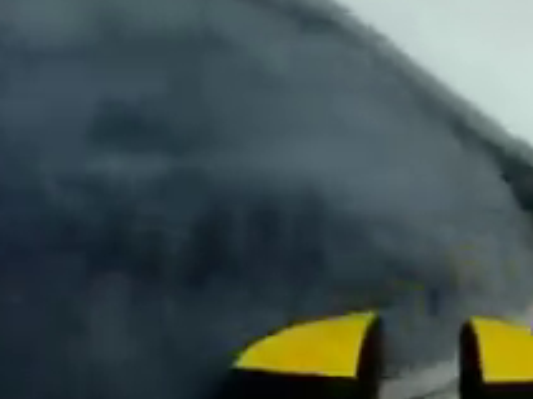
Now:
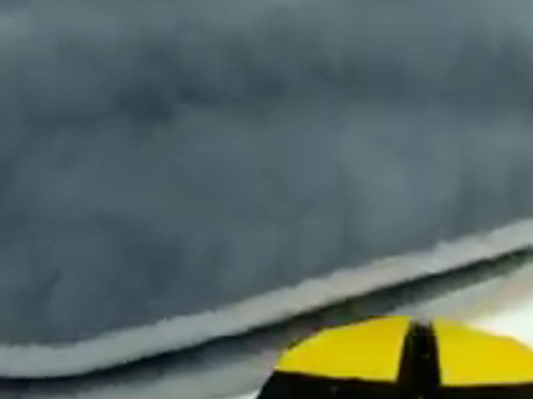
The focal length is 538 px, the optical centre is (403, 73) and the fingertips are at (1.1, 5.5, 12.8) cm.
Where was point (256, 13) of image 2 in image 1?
[6, 124]
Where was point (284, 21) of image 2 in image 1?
[31, 135]
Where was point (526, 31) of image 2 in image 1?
[294, 161]
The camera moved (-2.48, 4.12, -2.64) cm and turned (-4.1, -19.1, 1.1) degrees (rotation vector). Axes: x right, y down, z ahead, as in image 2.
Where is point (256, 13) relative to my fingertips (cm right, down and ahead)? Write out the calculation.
Same point in image 1: (6, 124)
Lens distortion: too large to triangulate
Depth ≈ 21.6 cm
Right of the camera ≈ -6.1 cm
Down from the camera ≈ -2.5 cm
From the fingertips = (right, down, depth) − fingertips = (-6.1, -2.5, 21.6) − (1.1, 5.5, 12.8) = (-7.2, -8.0, 8.8) cm
Between the fingers? no
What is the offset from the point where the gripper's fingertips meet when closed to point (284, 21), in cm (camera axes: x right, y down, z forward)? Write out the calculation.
Same point in image 1: (31, 135)
Lens distortion: too large to triangulate
Depth ≈ 21.3 cm
Right of the camera = (x − centre x) × depth ÷ focal length = (284 − 403) × 21.3 ÷ 538 = -4.7 cm
Down from the camera = (y − centre y) × depth ÷ focal length = (21 − 73) × 21.3 ÷ 538 = -2.1 cm
From the fingertips = (right, down, depth) − fingertips = (-4.7, -2.1, 21.3) − (1.1, 5.5, 12.8) = (-5.8, -7.6, 8.5) cm
Between the fingers? no
